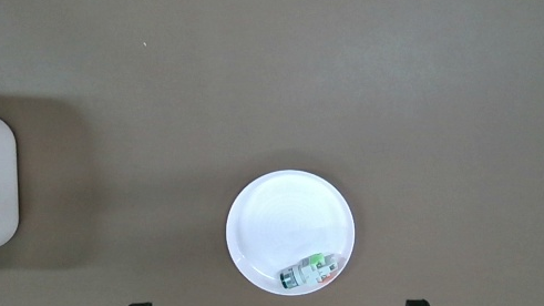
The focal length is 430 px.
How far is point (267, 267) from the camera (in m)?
0.634
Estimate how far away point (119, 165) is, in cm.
62.6
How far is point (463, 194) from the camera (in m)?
0.624
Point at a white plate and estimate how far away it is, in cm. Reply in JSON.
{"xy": [289, 215], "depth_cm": 62.7}
